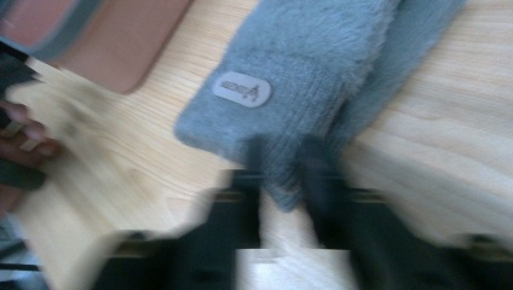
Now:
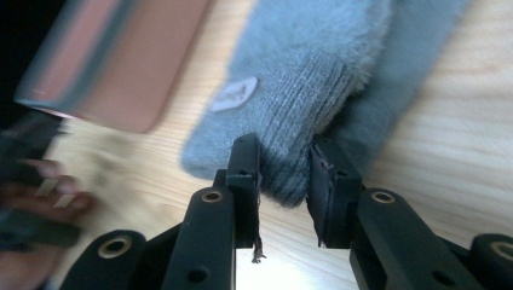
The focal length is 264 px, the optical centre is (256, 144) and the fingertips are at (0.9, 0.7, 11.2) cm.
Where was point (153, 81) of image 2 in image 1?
[138, 44]
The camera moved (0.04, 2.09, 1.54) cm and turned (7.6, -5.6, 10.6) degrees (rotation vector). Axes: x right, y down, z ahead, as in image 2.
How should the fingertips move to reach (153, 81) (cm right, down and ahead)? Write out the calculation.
In image 1: (138, 44)
Lens distortion: small
With the camera's turn undone = (138, 44) rotated by (-7.6, 5.6, -10.6) degrees = (159, 104)
Disparity in y = 104 - 81 = 23 px
Pixels from centre = 104 - 144 = -40 px
Depth = (focal length * move down - pixels from centre * move ahead) / disparity = (264 * 2.09 - (-40) * 1.54) / 23 = (551.76 - (-61.6)) / 23 = 613.36 / 23 = 26.7 cm
Right of the camera = (x - centre x) * depth / focal length = (153 - 256) * 26.7 / 264 = -10.4 cm
Down from the camera = (y - centre y) * depth / focal length = (81 - 144) * 26.7 / 264 = -6.4 cm
From the fingertips = (right, down, depth) - fingertips = (-10.4, -6.4, 26.7) - (0.9, 0.7, 11.2) = (-11.3, -7.1, 15.5) cm
Between the fingers? no
